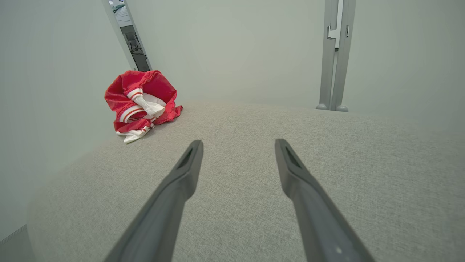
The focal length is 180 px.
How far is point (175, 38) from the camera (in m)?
0.889
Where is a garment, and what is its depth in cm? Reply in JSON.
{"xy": [141, 93], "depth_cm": 40.7}
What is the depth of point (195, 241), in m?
0.195
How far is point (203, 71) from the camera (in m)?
0.903
